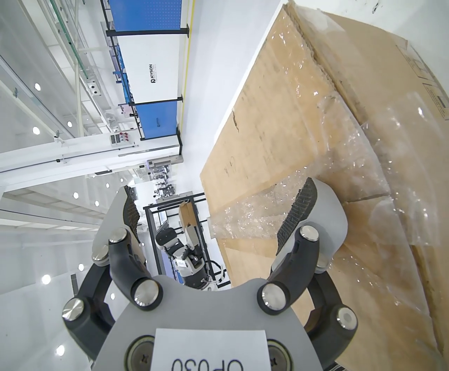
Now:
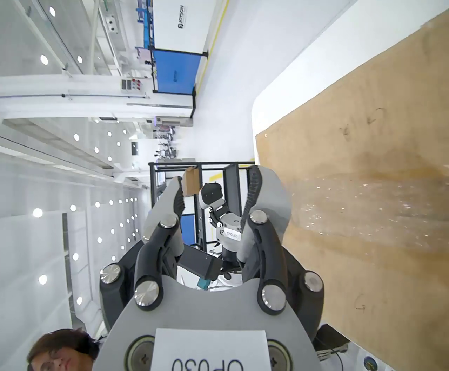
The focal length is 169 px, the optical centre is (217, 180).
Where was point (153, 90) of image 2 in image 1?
[141, 138]
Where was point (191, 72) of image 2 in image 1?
[172, 115]
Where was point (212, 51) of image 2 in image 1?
[185, 95]
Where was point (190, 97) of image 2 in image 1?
[175, 136]
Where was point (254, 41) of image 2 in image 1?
[218, 80]
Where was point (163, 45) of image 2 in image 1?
[141, 100]
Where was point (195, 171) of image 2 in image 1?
[188, 205]
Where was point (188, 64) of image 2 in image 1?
[167, 109]
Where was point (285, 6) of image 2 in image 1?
[234, 47]
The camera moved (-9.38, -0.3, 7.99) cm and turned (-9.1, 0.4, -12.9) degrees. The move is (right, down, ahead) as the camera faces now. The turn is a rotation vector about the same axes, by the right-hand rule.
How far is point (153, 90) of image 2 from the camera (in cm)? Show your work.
Same point in image 1: (141, 138)
Lens distortion: small
Corrected for the turn = (141, 138) rotated by (9.1, -0.4, 12.9) degrees = (150, 91)
Shift in x = 150 - 153 = -3 px, too small to triangulate
Depth by eye: about 430.4 cm
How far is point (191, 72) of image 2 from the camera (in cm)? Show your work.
Same point in image 1: (172, 115)
Lens distortion: small
Corrected for the turn = (172, 115) rotated by (9.1, -0.4, 12.9) degrees = (187, 72)
Shift in x = 187 - 191 = -4 px, too small to triangulate
Depth by eye: about 388.1 cm
